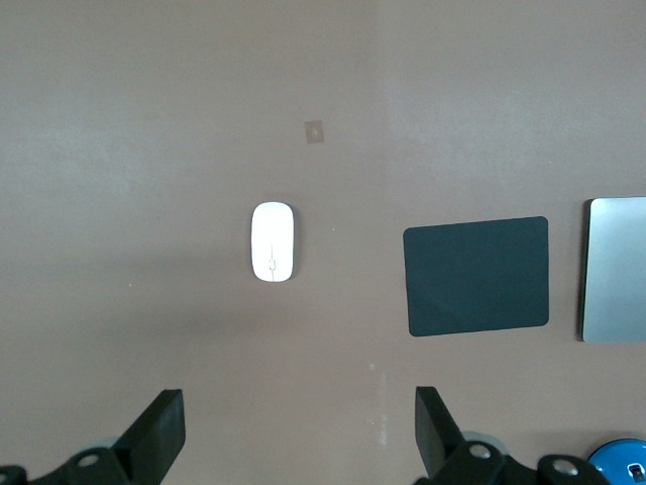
can see the mouse = YES
laptop (x, y) = (616, 269)
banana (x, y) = not in the image
